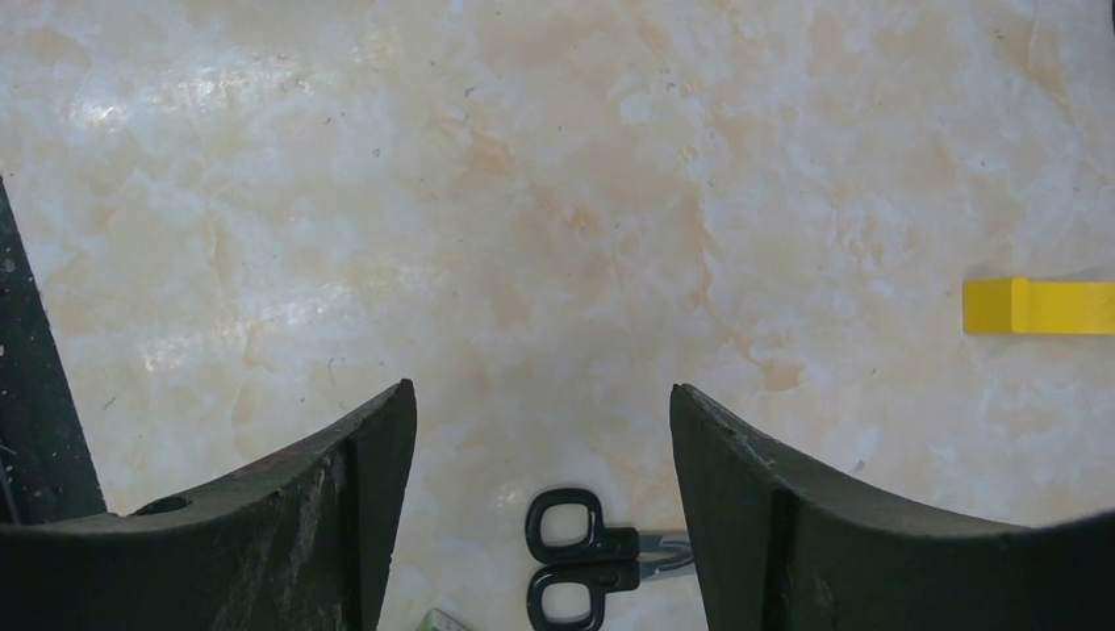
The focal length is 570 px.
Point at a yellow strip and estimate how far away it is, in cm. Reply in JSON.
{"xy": [1011, 305], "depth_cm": 24.7}
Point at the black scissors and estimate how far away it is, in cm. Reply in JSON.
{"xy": [601, 564], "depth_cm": 23.8}
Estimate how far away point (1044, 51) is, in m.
0.281
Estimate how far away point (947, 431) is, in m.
0.268
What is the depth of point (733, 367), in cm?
25.2
